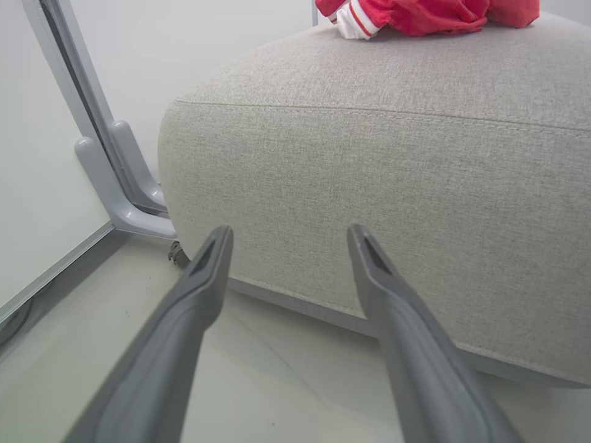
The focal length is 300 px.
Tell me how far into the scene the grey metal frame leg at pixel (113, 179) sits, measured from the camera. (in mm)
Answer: 571 mm from the camera.
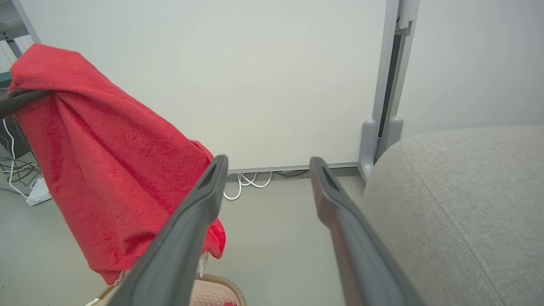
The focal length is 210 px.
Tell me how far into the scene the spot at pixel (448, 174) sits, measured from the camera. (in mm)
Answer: 263 mm from the camera.
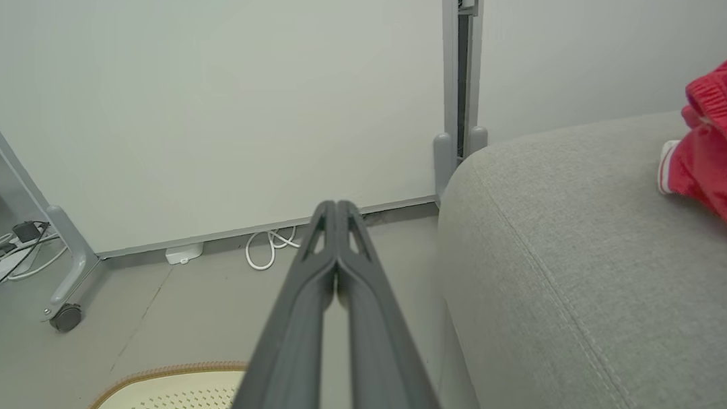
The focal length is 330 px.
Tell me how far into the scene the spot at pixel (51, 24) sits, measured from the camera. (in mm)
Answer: 528 mm from the camera.
